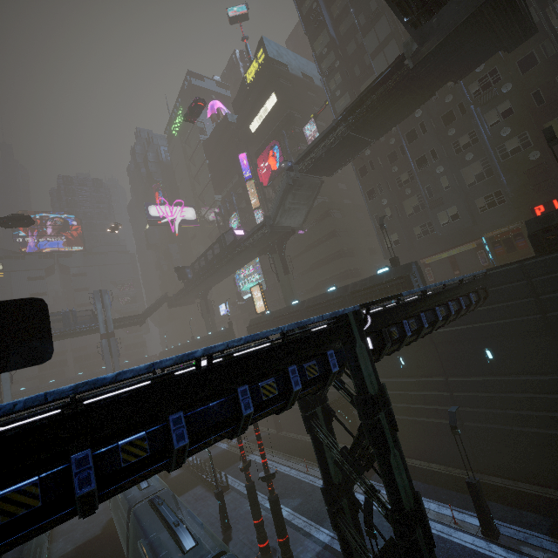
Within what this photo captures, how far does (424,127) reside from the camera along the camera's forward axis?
27047 millimetres

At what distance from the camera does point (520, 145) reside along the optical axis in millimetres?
21797

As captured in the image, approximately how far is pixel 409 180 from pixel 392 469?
29701 millimetres

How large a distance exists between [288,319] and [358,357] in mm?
23331

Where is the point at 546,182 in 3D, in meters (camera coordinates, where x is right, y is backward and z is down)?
(19.70, -20.56, -7.10)

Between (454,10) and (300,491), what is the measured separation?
3256 centimetres

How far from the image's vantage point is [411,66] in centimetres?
1805

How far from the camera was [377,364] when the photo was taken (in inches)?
889

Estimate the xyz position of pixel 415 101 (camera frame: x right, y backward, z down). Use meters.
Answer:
(10.78, -22.05, -14.02)

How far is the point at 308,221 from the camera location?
4231 cm

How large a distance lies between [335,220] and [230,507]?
33407 mm

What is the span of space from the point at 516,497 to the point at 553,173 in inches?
848

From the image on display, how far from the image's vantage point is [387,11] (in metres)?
29.1

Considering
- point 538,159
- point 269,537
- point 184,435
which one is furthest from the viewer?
point 538,159

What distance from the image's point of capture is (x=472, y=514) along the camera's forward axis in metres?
14.7

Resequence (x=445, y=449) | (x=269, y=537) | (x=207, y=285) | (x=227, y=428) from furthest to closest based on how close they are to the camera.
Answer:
1. (x=207, y=285)
2. (x=445, y=449)
3. (x=269, y=537)
4. (x=227, y=428)

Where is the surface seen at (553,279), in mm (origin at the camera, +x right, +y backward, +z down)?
(13744, -13984, 22)

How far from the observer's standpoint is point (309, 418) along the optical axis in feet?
30.9

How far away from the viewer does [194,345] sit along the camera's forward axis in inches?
2151

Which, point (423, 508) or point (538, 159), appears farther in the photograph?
point (538, 159)

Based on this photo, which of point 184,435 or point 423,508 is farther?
point 423,508

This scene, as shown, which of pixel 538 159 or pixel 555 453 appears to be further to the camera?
pixel 538 159

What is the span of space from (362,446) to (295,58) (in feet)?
194
